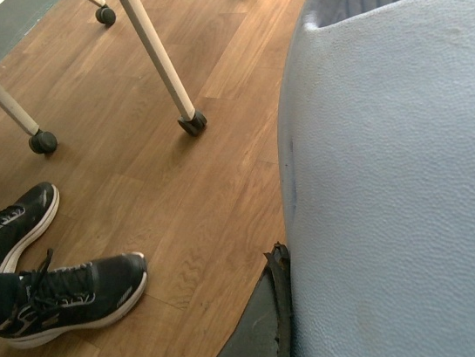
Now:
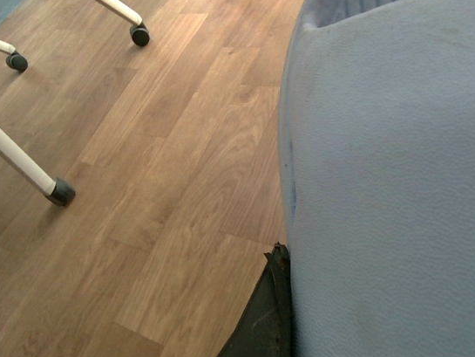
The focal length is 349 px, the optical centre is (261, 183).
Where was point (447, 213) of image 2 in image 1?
moved
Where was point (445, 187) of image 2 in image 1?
moved
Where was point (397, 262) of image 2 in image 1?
moved
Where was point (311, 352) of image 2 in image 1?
on the gripper
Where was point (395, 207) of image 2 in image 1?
moved
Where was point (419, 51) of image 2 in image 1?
moved
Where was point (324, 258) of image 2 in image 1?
moved
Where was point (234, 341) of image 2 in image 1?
on the gripper
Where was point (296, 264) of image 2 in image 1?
on the gripper
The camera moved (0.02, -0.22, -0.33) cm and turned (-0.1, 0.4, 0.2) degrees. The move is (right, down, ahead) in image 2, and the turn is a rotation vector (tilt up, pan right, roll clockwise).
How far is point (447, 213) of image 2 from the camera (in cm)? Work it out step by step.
Match in image 1: it moved, so can't triangulate
Depth ≈ 6.1 cm
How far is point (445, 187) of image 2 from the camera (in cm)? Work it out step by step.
Match in image 1: it moved, so can't triangulate
Depth ≈ 6.1 cm
